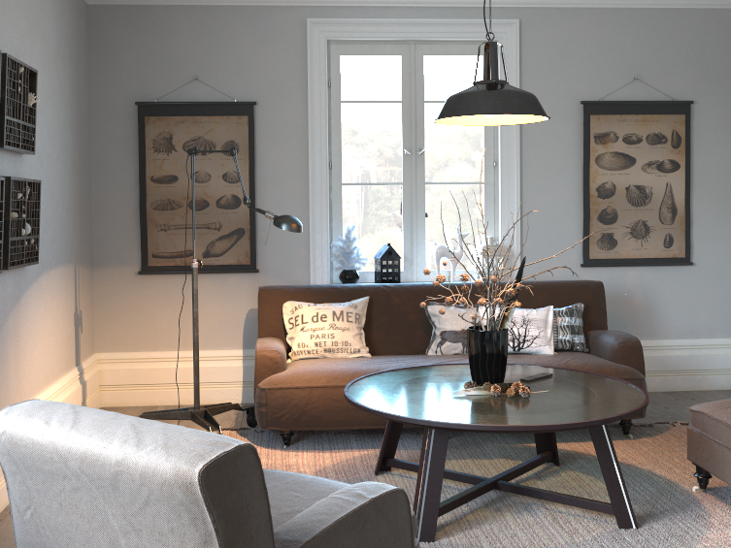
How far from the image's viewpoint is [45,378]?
455cm

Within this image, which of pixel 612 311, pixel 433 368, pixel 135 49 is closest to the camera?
pixel 433 368

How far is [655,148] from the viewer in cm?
591

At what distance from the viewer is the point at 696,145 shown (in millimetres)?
5977

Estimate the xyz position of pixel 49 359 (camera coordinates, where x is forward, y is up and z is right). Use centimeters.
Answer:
(464, -46, -170)

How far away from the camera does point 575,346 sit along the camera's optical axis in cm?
514

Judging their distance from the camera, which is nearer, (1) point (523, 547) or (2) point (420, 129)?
(1) point (523, 547)

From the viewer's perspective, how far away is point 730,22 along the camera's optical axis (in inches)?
234

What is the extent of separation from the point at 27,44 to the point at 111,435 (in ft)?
9.77

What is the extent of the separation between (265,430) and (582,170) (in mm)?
2789

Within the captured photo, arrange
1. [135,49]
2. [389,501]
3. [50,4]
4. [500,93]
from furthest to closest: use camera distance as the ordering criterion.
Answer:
[135,49] > [50,4] > [500,93] > [389,501]

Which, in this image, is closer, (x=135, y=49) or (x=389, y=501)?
(x=389, y=501)

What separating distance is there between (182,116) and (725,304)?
13.0 ft

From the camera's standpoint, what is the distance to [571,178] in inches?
233

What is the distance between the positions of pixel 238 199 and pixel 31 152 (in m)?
1.75

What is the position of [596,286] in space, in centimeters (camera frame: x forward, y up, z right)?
(538, -8, 143)

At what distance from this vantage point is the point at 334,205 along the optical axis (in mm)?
5817

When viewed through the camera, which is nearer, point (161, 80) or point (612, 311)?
point (161, 80)

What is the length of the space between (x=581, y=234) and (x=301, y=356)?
223cm

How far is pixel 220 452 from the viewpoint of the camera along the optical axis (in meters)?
1.78

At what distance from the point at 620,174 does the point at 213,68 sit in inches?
112

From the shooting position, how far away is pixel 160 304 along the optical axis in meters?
5.72

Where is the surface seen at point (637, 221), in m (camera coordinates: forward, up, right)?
(5.94, 0.36, 1.87)
